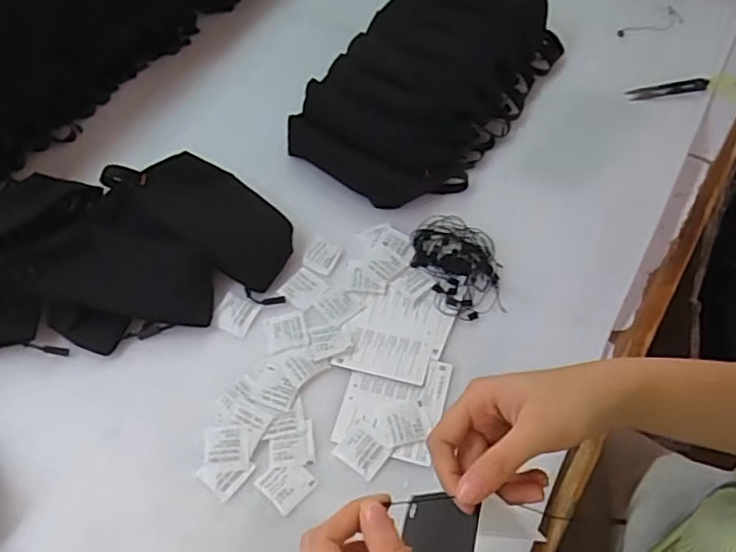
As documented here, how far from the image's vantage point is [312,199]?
2.260 ft

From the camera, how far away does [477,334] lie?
1.980 feet

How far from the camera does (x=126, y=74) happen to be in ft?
2.692

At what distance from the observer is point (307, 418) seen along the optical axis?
0.558m

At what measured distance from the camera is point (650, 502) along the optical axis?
569 mm

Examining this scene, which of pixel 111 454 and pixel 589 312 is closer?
pixel 111 454

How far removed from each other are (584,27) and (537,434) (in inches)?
27.35

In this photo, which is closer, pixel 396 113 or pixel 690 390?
pixel 690 390

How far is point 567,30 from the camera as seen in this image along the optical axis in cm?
85.7

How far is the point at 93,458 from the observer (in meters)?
0.545

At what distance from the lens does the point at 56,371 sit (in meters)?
0.588

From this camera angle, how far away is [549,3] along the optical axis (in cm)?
82.8

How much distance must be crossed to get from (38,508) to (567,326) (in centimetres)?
51.6

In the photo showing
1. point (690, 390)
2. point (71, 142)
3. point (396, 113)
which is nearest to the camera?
point (690, 390)

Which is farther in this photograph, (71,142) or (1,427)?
(71,142)

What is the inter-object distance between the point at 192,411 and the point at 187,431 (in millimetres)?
19

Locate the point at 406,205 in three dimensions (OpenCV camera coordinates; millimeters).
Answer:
(43, -80, 691)

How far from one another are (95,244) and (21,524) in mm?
264

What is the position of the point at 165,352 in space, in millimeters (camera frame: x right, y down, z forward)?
(-199, 75, 595)

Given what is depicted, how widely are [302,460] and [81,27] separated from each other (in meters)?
0.615

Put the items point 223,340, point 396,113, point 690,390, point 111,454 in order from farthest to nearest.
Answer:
point 396,113 > point 223,340 > point 111,454 > point 690,390

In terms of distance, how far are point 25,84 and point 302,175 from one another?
342 millimetres

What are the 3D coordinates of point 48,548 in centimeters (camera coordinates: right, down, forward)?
(-26.7, 22.7, 50.1)
